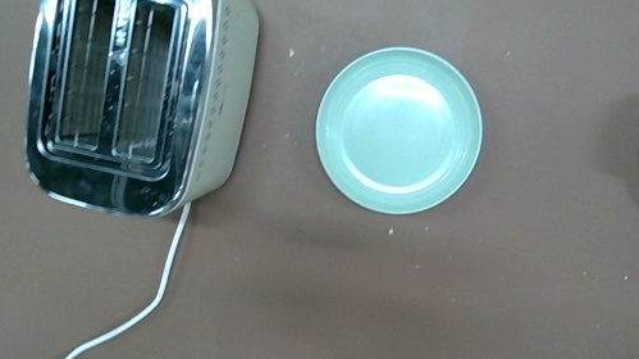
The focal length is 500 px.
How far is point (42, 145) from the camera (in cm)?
43.4
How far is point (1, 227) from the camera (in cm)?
63.9
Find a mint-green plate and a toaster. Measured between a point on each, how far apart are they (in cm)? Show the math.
Mint-green plate: pixel (398, 116), depth ≈ 60.8 cm
Toaster: pixel (145, 41), depth ≈ 44.6 cm
Gap in the image plane ≈ 24.5 cm
Depth gap = 60.8 - 44.6 = 16.2 cm
Distance = √(gap in the image plane² + depth gap²) = √(24.5² + 16.2²) = 29.4 cm
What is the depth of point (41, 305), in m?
0.655
